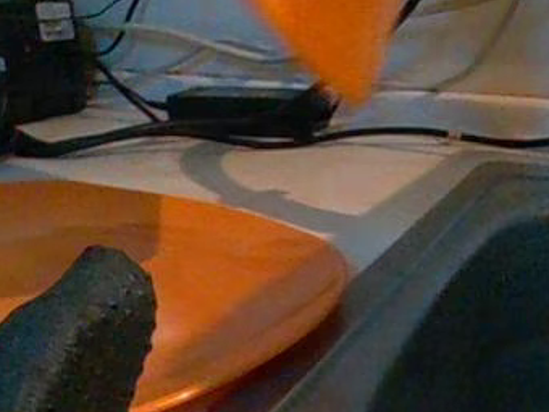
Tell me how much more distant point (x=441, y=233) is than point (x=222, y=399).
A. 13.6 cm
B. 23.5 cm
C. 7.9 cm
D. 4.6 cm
A
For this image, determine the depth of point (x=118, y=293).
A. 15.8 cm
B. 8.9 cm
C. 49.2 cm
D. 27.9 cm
B
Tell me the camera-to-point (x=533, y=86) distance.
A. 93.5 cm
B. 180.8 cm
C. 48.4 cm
C
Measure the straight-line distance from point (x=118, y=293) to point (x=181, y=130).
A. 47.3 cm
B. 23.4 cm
A
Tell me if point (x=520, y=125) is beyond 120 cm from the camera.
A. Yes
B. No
B
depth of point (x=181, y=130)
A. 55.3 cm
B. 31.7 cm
A
